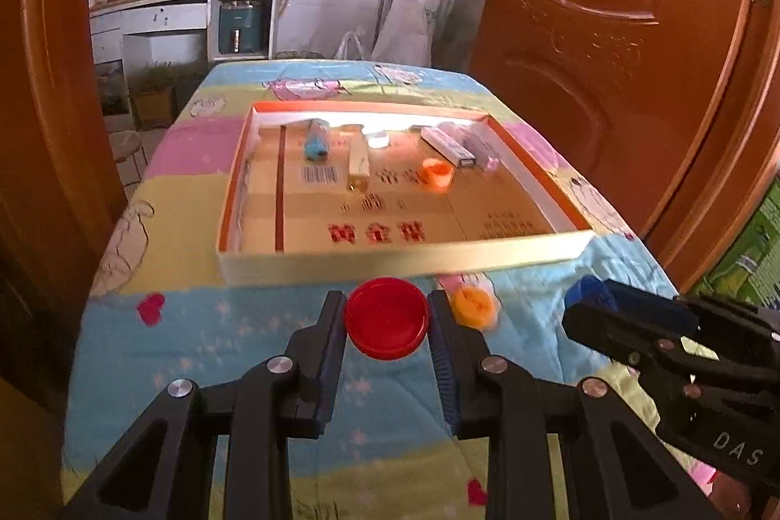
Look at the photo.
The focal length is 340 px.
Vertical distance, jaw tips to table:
7.2 cm
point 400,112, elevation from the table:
2.3 cm
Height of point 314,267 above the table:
1.9 cm
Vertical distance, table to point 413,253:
2.7 cm
